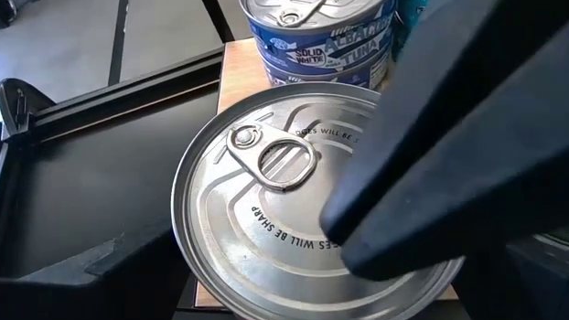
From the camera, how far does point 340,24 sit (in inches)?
6.19

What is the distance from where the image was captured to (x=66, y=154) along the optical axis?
11.45 inches

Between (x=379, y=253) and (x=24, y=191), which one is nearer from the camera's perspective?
(x=379, y=253)

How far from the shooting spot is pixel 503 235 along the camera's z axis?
1.42 inches

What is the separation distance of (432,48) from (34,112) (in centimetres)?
38.9

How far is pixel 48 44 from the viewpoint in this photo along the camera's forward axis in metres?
2.048

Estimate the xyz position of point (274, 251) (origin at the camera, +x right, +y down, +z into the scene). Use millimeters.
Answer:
(-3, 27, 86)

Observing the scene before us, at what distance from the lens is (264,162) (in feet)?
0.323

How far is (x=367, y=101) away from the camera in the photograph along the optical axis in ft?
0.346

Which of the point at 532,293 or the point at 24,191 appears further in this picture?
the point at 24,191

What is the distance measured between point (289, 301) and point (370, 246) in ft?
0.155

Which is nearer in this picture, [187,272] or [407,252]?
[407,252]

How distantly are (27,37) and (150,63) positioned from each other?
1201 millimetres

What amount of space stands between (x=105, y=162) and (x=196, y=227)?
0.230 metres

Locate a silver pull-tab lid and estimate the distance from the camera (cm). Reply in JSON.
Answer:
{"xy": [267, 216], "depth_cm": 9.0}

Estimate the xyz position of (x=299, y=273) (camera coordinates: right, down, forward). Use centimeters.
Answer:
(0.4, 3.2, 8.1)

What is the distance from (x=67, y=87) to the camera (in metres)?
1.767

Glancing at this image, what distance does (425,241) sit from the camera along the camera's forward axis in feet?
0.121
